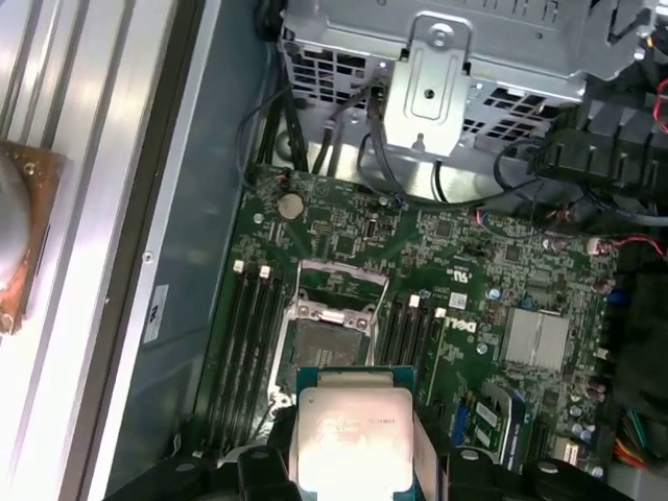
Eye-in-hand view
> Tell me how far into the scene the spot at (91,310) sits, measured from the camera. I need it in cm. Roughly is fine.
35 cm
> Please tell me whether the spot at (510,51) or the open cpu socket is farther from the camera. Not visible? Then just say 'n/a'.
The open cpu socket
> Give a pixel on the green motherboard, and its distance along the optical axis in cm. Not visible? Then just say 'n/a'.
(501,262), 33 cm
> Estimate the camera's range to the spot at (653,313). I need it in cm. Roughly is fine.
28 cm
> depth from camera for the silver square near (350,438)
I need it in cm. Roughly is fine. Not visible? Then just say 'n/a'.
15 cm
